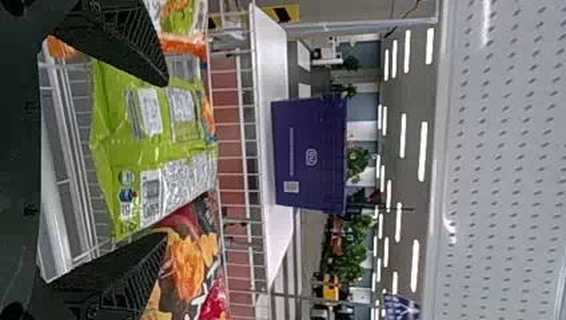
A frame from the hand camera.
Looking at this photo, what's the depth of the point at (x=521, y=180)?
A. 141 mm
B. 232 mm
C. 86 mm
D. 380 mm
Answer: D
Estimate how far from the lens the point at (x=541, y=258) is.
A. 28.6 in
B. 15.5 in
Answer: B
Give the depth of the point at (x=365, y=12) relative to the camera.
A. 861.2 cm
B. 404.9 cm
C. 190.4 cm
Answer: C
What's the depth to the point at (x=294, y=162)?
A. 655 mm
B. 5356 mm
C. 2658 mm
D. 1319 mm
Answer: D
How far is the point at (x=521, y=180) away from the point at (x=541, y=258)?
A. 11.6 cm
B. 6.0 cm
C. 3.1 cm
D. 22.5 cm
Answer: A
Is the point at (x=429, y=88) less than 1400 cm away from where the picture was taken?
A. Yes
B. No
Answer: A
